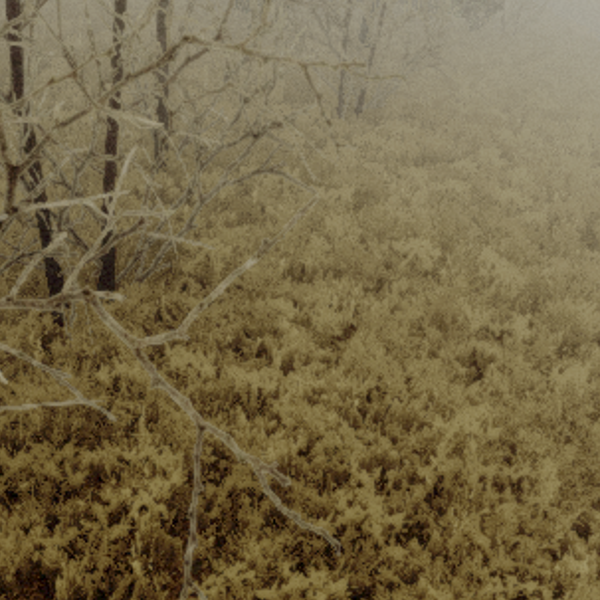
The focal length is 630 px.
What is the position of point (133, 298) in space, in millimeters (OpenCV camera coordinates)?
(-1580, -31, 6552)

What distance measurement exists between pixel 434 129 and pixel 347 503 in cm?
1005

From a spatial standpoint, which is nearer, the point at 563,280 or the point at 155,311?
the point at 155,311

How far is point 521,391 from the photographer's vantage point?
6383 mm

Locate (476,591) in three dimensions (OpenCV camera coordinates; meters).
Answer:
(1.26, 2.04, 4.39)

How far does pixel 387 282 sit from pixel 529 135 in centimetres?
733

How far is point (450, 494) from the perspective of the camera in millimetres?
5025

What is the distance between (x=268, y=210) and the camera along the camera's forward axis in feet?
30.2

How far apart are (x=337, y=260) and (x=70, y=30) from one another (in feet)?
40.2

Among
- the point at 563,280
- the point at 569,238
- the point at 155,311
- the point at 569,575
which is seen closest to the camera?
the point at 569,575

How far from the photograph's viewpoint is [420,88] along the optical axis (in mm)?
15463

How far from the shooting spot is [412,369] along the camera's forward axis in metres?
6.20

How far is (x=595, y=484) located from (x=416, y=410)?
1.65 metres

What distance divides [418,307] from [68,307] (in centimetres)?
361

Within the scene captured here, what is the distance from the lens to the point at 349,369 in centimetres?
648

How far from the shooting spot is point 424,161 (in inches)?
463

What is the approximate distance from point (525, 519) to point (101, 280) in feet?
15.5

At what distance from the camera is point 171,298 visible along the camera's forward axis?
7.02 meters

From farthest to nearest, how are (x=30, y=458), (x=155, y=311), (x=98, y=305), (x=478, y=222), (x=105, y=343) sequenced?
(x=478, y=222), (x=155, y=311), (x=105, y=343), (x=30, y=458), (x=98, y=305)

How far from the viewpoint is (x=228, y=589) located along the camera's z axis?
4564 millimetres

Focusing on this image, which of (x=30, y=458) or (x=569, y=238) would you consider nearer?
(x=30, y=458)

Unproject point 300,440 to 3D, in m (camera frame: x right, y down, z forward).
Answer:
(0.04, 1.19, 5.49)

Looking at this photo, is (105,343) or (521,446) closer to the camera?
(521,446)
